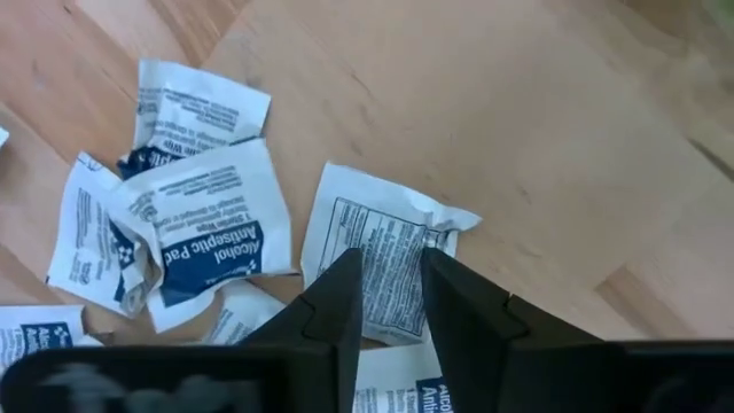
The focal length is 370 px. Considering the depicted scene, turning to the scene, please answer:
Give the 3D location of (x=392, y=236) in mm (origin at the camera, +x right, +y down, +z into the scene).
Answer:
(9, 9, 111)

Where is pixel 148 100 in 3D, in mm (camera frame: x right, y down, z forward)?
(-64, -32, 111)

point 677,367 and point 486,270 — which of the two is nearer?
point 677,367

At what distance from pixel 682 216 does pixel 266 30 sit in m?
0.128

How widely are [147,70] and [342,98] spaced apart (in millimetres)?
58

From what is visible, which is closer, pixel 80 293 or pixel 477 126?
pixel 477 126

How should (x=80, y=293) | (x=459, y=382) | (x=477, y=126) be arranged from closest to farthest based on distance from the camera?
(x=459, y=382)
(x=477, y=126)
(x=80, y=293)

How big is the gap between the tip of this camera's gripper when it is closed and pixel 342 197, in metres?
0.027

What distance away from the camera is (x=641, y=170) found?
0.333 feet

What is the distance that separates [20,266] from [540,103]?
184 mm

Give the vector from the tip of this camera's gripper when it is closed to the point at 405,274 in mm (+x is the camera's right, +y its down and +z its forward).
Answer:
(2, 2, 3)

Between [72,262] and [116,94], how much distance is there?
0.200 ft

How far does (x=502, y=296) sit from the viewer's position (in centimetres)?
7.8

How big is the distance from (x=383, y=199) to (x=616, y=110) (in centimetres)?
6.7

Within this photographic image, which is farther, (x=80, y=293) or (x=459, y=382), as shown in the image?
(x=80, y=293)

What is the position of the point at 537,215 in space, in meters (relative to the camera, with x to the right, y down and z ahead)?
(0.050, 0.002, 0.108)

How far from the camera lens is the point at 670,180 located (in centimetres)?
10.1

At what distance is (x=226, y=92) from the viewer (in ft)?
0.361

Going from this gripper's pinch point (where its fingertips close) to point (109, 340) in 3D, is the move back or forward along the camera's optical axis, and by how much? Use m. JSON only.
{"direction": "forward", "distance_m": 0.024}

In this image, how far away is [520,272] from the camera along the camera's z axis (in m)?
0.112

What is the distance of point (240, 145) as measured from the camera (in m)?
0.113

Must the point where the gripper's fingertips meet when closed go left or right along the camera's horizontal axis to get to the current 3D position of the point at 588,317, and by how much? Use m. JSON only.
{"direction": "right", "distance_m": 0.056}

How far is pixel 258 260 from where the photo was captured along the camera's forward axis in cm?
11.7

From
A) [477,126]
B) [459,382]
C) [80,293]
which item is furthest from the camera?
[80,293]

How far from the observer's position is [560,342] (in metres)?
0.060

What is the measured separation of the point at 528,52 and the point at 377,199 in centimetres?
5.8

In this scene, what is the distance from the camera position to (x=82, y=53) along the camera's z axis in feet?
0.386
